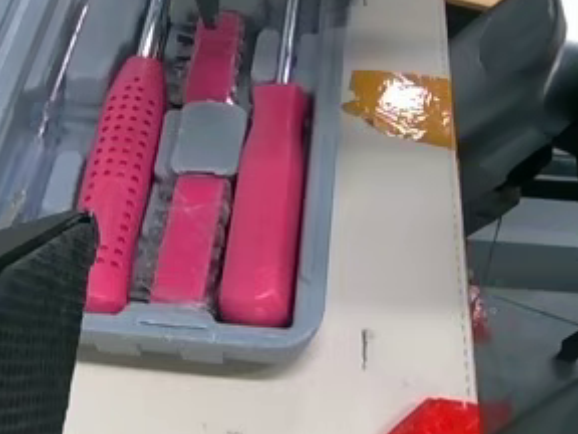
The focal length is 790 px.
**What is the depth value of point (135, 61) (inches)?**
About 11.3 in.

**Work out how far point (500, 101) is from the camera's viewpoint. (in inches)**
Point (500, 101) sits about 17.7 in away.

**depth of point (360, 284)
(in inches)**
I'd estimate 10.2 in.

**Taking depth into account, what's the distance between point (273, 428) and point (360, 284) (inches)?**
Roughly 2.2 in in a straight line.

